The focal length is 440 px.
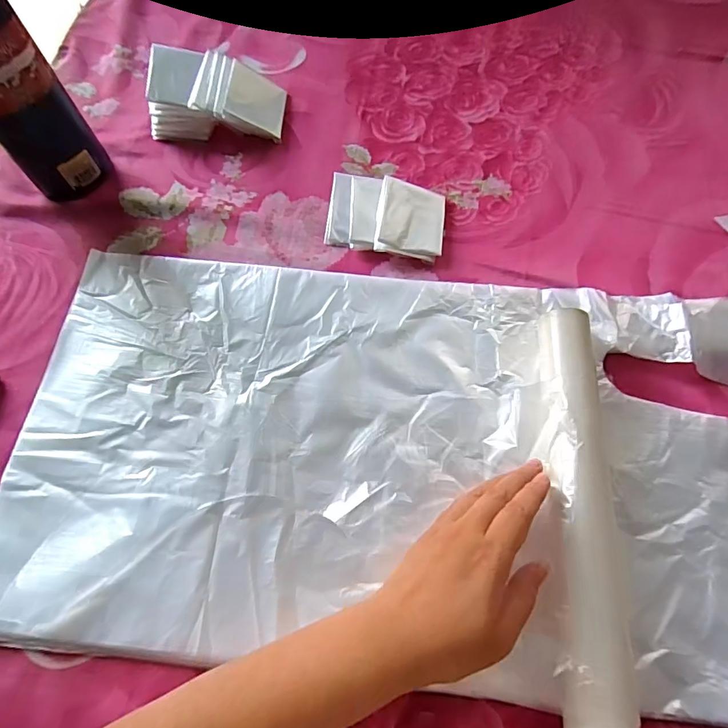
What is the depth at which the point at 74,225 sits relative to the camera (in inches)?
17.29

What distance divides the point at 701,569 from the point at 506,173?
384mm

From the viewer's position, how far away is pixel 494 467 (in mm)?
332

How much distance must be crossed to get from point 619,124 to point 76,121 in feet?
1.83

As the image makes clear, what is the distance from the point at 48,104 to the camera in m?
0.39

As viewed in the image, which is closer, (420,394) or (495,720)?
(495,720)

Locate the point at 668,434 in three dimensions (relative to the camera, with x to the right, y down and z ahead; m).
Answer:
(0.233, 0.054, 0.340)

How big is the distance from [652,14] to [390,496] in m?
0.68

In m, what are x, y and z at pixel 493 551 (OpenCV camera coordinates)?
(0.073, 0.106, 0.251)

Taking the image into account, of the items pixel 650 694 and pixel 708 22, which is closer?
pixel 650 694

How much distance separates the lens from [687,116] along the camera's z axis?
1.602 feet

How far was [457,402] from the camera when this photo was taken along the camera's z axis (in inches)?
14.02

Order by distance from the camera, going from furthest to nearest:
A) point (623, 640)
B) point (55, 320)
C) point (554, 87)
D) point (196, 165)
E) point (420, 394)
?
point (554, 87), point (196, 165), point (55, 320), point (420, 394), point (623, 640)

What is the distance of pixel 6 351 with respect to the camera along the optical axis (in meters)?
0.39

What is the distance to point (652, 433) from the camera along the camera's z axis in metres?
0.34

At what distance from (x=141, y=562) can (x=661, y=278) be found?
48.7cm

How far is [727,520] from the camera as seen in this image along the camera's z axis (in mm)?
315

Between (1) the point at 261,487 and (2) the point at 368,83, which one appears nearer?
(1) the point at 261,487

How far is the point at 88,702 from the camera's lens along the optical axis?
0.28 meters

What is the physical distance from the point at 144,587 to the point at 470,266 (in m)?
0.37

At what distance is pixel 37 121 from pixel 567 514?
1.735 feet

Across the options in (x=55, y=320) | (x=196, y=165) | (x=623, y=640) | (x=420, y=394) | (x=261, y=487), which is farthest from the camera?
(x=196, y=165)

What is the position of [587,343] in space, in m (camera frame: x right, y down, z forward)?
(0.172, -0.016, 0.342)
